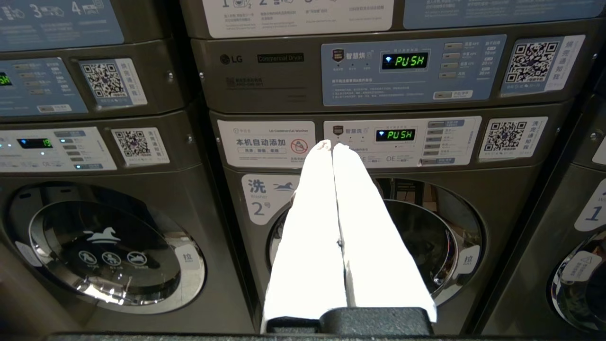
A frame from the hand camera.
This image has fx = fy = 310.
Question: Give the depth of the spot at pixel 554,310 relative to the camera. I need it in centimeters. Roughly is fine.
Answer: It's roughly 83 cm from the lens.

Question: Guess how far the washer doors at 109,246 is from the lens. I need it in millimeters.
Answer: 857 mm from the camera.

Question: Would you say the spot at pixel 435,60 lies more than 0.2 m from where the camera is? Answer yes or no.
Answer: Yes

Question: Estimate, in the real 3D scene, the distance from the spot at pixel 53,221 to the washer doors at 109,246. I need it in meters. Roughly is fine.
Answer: Around 0.15 m, point to point.

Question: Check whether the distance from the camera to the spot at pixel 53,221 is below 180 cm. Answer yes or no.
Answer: Yes

